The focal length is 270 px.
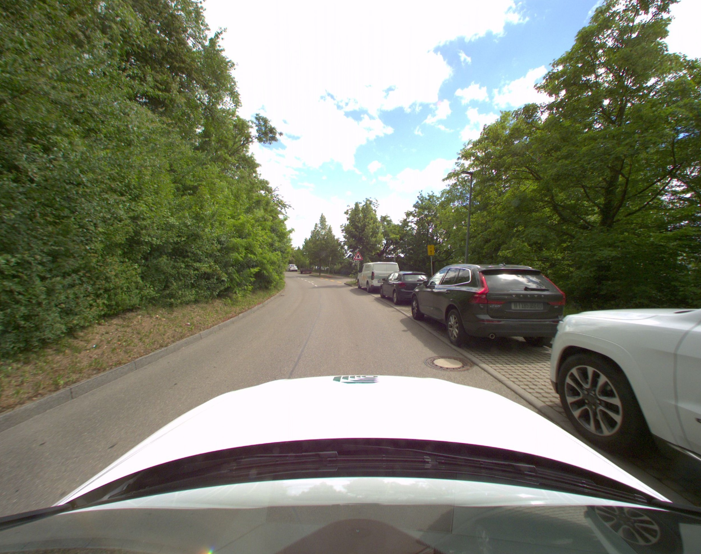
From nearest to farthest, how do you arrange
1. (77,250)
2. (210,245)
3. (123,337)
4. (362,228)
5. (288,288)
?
(77,250) < (123,337) < (210,245) < (288,288) < (362,228)

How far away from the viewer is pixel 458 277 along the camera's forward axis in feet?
18.6

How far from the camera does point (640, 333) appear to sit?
1.99 metres

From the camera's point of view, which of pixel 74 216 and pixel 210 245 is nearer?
pixel 74 216

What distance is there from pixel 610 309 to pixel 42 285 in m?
6.60

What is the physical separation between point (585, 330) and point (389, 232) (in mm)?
39469

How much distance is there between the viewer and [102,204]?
4.64m

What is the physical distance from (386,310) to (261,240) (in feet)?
18.8

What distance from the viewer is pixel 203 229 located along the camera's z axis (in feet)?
23.3

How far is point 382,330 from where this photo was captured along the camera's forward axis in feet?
23.4

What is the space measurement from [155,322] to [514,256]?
15665mm

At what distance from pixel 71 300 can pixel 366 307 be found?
870 cm

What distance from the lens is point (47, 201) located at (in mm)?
3679

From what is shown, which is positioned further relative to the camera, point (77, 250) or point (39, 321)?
point (77, 250)

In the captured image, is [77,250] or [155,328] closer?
[77,250]

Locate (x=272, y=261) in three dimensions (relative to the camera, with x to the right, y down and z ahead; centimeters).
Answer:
(-405, -81, 1426)

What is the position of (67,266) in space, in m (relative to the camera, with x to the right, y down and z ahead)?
(-4.31, -0.16, 4.21)

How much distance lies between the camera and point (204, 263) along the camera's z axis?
8.37 m

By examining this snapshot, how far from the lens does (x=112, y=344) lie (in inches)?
181

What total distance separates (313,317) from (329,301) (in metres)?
4.85

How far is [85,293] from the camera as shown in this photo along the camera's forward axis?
4610 millimetres

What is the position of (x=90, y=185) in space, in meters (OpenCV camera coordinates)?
(-3.67, -1.28, 3.88)

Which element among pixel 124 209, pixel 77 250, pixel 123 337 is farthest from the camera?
pixel 124 209
